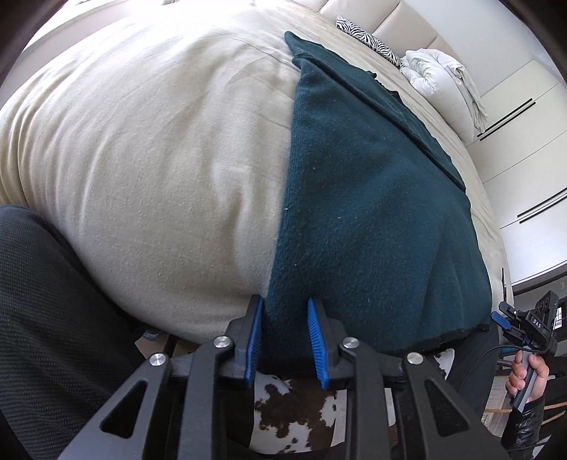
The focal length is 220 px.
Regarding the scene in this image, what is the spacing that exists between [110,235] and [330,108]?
196 mm

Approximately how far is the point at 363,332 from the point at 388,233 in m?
0.074

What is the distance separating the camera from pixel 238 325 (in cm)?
8.5

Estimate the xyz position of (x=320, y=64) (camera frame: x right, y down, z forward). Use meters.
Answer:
(0.044, -0.213, 0.189)

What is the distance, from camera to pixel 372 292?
123 millimetres

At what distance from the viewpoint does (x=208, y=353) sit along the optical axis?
0.217 ft

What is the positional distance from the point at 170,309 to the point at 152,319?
1.4cm

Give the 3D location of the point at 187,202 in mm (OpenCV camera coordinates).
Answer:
(-43, -19, 90)

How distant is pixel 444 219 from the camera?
0.718 feet

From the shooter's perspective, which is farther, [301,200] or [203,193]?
[301,200]

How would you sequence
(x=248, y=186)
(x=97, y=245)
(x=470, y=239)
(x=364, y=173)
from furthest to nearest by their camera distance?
(x=470, y=239) > (x=364, y=173) > (x=248, y=186) > (x=97, y=245)

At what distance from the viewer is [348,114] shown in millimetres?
184

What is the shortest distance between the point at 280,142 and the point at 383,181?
0.318 feet

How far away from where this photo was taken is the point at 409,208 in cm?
17.6

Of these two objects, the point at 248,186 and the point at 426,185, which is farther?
the point at 426,185

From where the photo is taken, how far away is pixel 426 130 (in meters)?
0.373

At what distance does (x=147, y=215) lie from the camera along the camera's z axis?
80 mm

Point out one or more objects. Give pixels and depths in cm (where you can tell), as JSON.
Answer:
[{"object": "white duvet", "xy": [443, 85]}, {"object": "cream bed", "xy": [159, 148], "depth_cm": 8.9}, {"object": "zebra-print pillow", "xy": [368, 38]}, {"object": "cowhide rug", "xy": [294, 413], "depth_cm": 12.2}, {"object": "dark teal sweater", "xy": [361, 198], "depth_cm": 14.3}]
